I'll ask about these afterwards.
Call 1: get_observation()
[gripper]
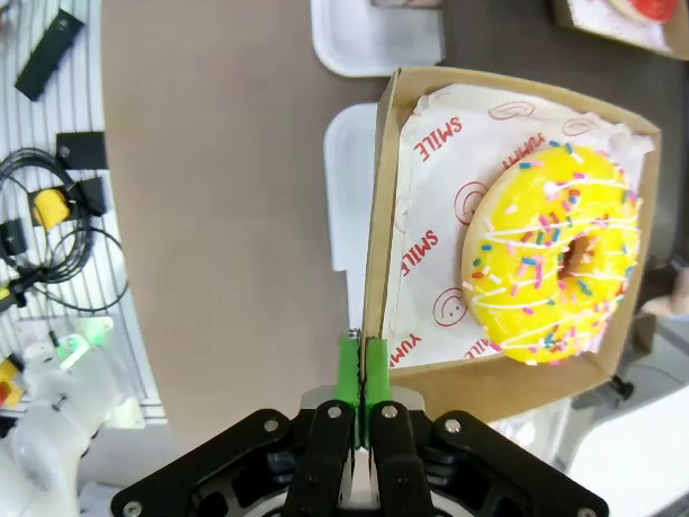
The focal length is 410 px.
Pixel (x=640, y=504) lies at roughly 30.8 inches from the camera.
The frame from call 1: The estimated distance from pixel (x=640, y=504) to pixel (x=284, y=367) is 43.2 inches.
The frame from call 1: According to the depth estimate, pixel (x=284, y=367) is 20.3 inches from the camera.
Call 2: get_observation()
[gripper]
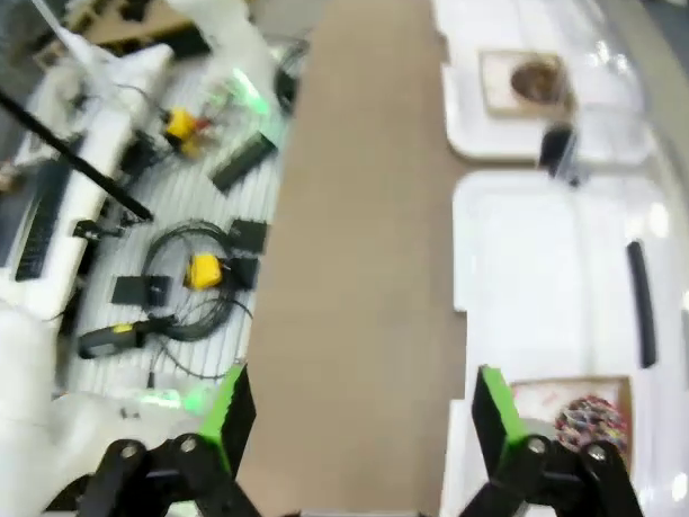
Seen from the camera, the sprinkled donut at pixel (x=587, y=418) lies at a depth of 13.4 inches.
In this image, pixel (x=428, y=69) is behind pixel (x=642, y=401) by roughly 10.8 inches.
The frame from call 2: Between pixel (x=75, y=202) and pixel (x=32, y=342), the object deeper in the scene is pixel (x=75, y=202).
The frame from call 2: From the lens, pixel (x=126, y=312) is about 29.9 inches away.
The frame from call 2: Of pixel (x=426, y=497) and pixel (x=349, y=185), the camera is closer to pixel (x=426, y=497).
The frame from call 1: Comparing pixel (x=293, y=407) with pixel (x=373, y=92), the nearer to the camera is pixel (x=373, y=92).
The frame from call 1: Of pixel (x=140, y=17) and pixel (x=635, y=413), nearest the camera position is pixel (x=140, y=17).
